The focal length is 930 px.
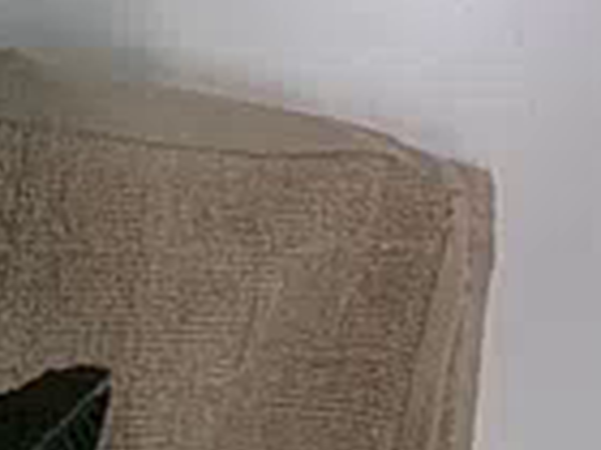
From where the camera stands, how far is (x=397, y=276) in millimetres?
267

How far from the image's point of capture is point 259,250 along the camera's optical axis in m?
0.251

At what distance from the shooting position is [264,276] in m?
0.253

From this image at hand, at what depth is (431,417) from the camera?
271 mm

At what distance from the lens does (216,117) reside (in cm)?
24.4

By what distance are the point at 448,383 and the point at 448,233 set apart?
0.044 m

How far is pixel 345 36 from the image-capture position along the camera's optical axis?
0.894 feet

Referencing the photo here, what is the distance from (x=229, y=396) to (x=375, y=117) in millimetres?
90

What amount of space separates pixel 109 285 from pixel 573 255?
159mm

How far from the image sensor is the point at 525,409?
305 mm

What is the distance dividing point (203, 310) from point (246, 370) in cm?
2.0

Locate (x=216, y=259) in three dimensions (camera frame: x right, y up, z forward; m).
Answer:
(-0.020, -0.008, 0.246)

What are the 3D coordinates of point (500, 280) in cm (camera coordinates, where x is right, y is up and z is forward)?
(6.5, -1.8, 29.9)

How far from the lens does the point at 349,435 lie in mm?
265

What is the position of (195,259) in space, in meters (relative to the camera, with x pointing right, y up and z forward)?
(-0.025, -0.008, 0.244)

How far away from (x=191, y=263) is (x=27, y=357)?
4.2 centimetres

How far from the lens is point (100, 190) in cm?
23.3

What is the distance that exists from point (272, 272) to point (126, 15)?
0.076 m
